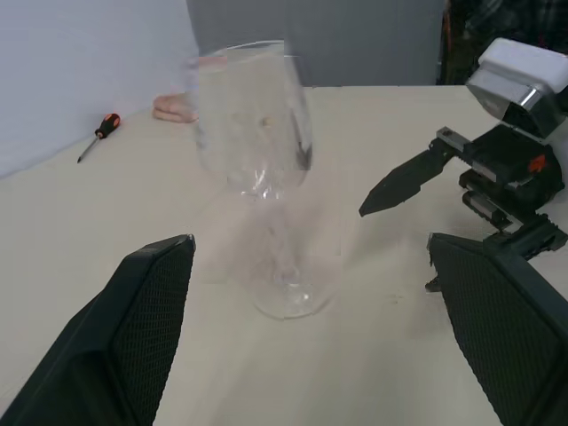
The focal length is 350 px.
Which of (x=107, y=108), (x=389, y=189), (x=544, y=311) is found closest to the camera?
(x=544, y=311)

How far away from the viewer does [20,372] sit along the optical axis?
26.0 cm

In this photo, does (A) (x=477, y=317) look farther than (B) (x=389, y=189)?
No

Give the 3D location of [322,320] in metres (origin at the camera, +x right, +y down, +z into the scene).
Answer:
(0.029, 0.078, 0.257)

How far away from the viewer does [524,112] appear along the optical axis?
0.170 metres

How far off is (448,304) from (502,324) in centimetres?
2.2

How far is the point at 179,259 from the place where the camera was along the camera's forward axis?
9.0cm

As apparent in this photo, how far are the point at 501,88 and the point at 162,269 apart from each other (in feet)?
0.595

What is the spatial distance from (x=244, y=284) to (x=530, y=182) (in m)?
0.217

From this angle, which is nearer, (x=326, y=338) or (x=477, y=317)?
(x=477, y=317)

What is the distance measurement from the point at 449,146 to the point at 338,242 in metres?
0.128

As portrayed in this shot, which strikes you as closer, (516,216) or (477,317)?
(477,317)

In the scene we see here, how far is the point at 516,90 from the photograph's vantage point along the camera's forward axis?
0.167 meters

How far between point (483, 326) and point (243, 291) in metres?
0.233

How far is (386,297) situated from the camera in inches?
10.35

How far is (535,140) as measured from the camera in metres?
0.197

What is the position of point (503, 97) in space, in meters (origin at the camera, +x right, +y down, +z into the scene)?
(0.109, -0.058, 0.171)

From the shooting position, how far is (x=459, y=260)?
0.284 feet

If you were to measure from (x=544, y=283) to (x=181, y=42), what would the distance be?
1.002 m

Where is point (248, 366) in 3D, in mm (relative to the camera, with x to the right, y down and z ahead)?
(-24, 103, 236)

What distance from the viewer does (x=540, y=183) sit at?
0.206 metres

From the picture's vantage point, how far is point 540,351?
0.061 metres

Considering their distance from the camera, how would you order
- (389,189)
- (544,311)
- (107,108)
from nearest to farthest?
(544,311) → (389,189) → (107,108)
